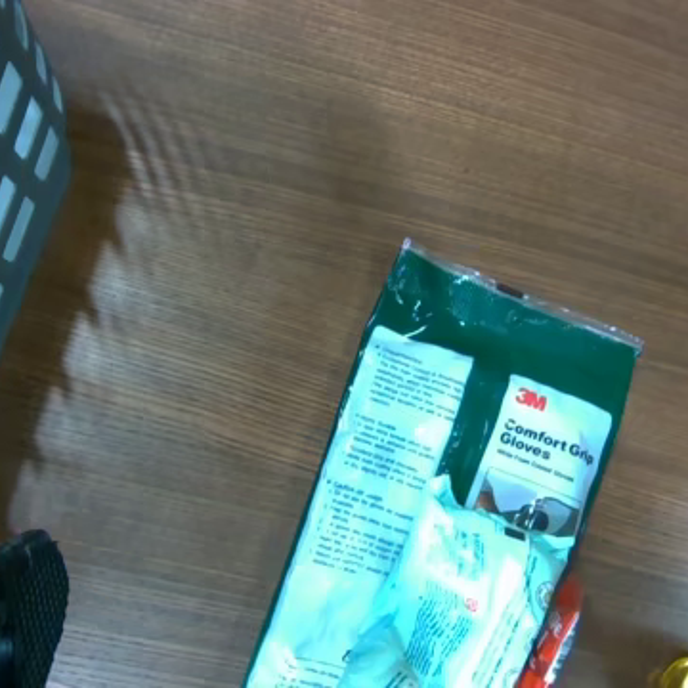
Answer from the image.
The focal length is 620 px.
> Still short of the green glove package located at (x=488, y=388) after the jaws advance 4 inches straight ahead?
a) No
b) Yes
b)
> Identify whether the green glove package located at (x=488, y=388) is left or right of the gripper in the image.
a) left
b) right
b)
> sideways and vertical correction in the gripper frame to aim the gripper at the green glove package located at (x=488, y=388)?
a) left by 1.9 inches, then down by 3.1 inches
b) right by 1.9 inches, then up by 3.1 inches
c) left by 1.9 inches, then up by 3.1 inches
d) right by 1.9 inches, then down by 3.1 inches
d)
